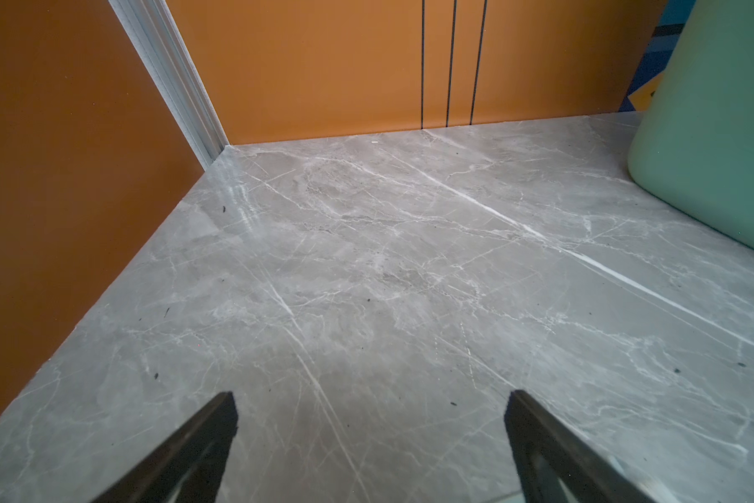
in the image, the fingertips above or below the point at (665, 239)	Below
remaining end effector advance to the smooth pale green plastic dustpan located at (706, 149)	15 cm
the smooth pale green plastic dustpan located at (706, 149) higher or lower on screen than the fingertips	Higher
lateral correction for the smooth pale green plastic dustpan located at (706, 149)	Right
